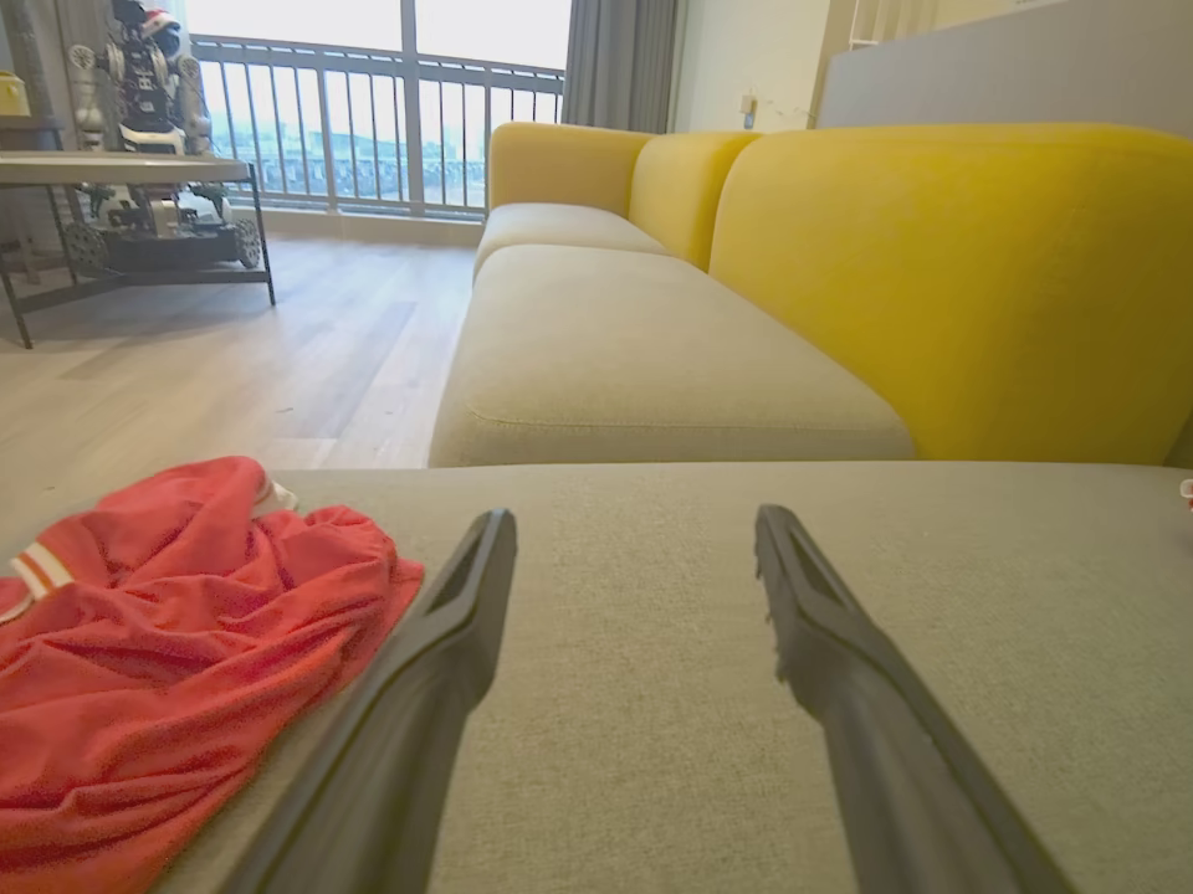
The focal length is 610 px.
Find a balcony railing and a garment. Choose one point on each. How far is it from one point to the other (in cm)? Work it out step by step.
Balcony railing: pixel (358, 122), depth: about 343.9 cm
Garment: pixel (37, 771), depth: about 17.0 cm
Offset in the image plane: about 254.7 cm
Depth offset = 343.9 - 17.0 = 326.9 cm
Straight-line distance = sqrt(offset in the image plane^2 + depth offset^2) = sqrt(254.7^2 + 326.9^2) = 414.4 cm
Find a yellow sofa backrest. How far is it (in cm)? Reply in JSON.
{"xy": [1009, 265], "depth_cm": 65.7}
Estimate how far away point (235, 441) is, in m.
1.235
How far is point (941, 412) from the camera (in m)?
0.751
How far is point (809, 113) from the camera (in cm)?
175.8
